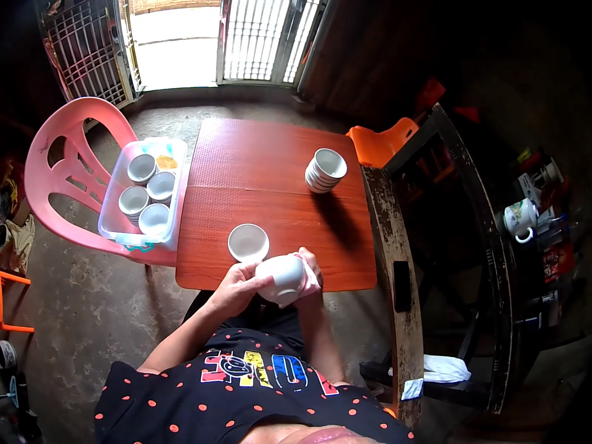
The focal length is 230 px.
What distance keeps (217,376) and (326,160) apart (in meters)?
0.57

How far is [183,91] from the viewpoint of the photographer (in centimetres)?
131.7

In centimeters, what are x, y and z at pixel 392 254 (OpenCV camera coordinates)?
(34.3, 11.3, 75.0)

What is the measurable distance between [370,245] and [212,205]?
49.8 centimetres

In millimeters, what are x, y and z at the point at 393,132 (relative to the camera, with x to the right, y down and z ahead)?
(632, -562, 1282)

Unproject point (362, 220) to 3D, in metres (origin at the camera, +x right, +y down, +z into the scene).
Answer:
(0.221, -0.005, 0.729)

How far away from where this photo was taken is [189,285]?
0.51 meters

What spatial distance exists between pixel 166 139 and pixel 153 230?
0.967 ft

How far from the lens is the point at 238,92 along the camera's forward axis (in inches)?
57.03

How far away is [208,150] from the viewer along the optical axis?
0.67m

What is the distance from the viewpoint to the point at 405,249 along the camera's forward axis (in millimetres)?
781

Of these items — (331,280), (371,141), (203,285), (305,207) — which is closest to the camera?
(203,285)

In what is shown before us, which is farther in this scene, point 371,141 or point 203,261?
point 371,141

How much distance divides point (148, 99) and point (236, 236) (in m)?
1.46

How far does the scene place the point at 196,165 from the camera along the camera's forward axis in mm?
640

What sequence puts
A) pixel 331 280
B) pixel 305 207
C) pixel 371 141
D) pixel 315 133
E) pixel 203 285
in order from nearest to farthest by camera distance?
1. pixel 203 285
2. pixel 331 280
3. pixel 305 207
4. pixel 315 133
5. pixel 371 141

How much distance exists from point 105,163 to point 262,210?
1.44 m

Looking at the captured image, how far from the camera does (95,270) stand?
2.756ft

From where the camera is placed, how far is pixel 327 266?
2.133 ft

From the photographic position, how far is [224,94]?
56.02 inches

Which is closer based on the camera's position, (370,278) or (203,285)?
(203,285)

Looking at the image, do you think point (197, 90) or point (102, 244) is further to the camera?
point (197, 90)

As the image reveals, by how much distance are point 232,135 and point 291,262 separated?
1.739 feet
